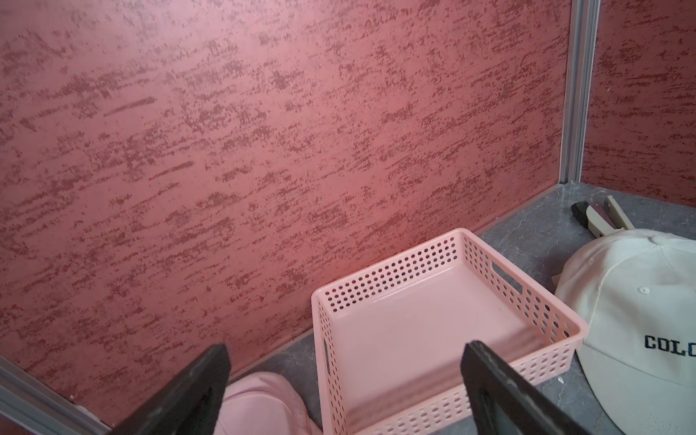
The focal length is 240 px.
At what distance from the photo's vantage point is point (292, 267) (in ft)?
1.614

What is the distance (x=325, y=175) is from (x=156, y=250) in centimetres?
30.0

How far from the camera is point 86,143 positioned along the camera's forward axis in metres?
0.322

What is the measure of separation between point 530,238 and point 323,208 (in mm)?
453

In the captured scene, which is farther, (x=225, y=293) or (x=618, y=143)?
(x=618, y=143)

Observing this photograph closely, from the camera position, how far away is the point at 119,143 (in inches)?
13.13

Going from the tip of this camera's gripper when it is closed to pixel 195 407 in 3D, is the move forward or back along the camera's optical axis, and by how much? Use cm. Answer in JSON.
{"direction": "back", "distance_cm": 1.9}

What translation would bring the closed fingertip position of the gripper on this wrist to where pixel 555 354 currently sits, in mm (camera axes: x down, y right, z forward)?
(110, 260, 207)

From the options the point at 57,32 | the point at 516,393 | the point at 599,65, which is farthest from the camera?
the point at 599,65

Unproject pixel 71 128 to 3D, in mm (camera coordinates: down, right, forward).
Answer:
(-104, -350, 313)

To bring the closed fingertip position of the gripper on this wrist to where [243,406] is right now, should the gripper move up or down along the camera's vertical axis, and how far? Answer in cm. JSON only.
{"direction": "down", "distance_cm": 19.4}

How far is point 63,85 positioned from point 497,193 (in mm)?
807

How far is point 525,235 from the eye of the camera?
1.786 ft

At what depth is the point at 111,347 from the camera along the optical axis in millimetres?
423

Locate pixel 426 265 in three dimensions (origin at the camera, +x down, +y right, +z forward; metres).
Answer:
(0.099, 0.173, 0.520)

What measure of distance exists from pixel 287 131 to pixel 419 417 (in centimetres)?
41.8

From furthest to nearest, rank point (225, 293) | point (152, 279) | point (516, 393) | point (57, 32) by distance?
point (225, 293) → point (152, 279) → point (57, 32) → point (516, 393)

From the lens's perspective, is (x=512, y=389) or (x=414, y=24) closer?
(x=512, y=389)

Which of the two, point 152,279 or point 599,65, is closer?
point 152,279

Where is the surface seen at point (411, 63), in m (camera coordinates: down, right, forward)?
(-0.254, 0.119, 0.436)

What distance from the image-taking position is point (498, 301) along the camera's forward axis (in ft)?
1.423

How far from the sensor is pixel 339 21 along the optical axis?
0.374m

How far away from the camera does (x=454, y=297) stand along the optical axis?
0.469 metres

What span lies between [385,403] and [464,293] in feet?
0.763

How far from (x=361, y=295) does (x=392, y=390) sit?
0.174 m

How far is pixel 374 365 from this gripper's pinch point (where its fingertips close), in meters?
0.372

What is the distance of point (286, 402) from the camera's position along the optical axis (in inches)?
14.01
